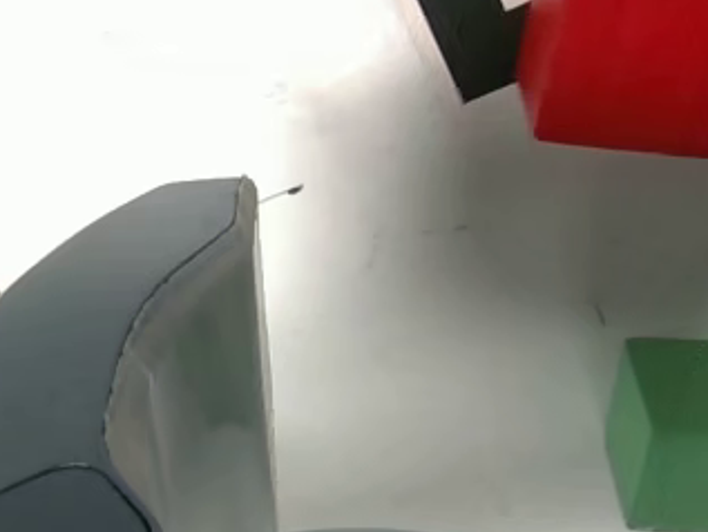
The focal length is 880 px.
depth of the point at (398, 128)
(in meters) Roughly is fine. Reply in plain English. The z-distance from the camera to the point at (398, 128) is 0.24m.
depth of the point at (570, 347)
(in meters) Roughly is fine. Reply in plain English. The z-distance from the camera to the point at (570, 347) is 0.27m.
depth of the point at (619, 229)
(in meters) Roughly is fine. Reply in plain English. The z-distance from the camera to the point at (619, 229) is 0.25m.
